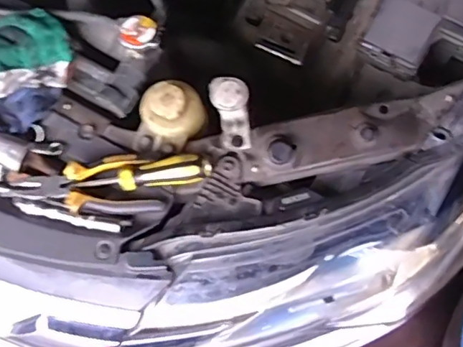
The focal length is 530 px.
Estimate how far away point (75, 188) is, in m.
0.619
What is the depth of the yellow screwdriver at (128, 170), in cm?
62.5
